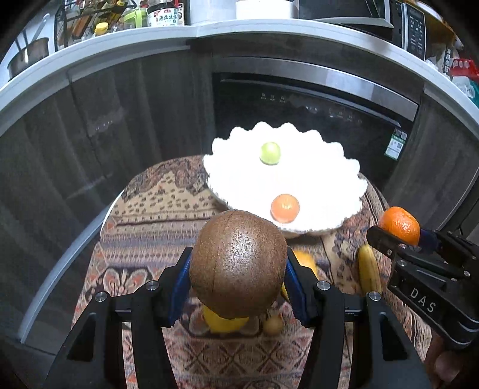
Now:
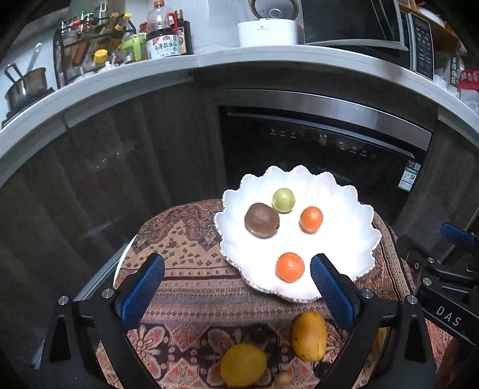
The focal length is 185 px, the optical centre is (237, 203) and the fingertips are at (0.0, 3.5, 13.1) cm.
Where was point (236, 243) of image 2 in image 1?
[224, 184]
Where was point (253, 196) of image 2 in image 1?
[241, 147]
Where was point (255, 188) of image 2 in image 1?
[243, 140]
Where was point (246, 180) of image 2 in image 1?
[235, 132]
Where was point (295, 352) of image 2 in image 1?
[285, 297]
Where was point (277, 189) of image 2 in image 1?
[265, 143]
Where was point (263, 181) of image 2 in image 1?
[252, 134]
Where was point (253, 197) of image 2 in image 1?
[241, 147]
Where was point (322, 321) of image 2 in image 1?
[313, 260]
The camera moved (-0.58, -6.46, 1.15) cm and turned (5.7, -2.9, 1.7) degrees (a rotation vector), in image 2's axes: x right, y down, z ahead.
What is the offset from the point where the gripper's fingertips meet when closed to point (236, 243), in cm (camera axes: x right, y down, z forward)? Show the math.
Match in image 1: (224, 184)
Lens distortion: small
With the camera's turn undone = (224, 184) rotated by (-5.7, 2.9, -1.7) degrees = (233, 203)
Parallax in y = 203 - 243 = -40 px
Pixels from centre = 203 - 203 = 0 px
Depth = (focal length × move down - pixels from centre × move ahead) / parallax = (185 × (-6.46) - 0 × 1.15) / (-40) = (-1195.1 - 0) / (-40) = -1195.1 / (-40) = 29.9 cm
Right of the camera ≈ 0.0 cm
Down from the camera ≈ 6.5 cm
Offset = (right, down, depth) - fingertips = (0.0, 6.5, 29.9) - (0.0, 3.5, 13.1) = (0.0, 3.0, 16.8) cm
Between the fingers? no
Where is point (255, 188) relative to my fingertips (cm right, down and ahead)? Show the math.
Match in image 1: (243, 140)
Lens distortion: too large to triangulate
Depth ≈ 37.5 cm
Right of the camera ≈ 3.8 cm
Down from the camera ≈ -3.0 cm
Offset = (right, down, depth) - fingertips = (3.8, -3.0, 37.5) - (0.0, 3.5, 13.1) = (3.8, -6.5, 24.4) cm
Between the fingers? no
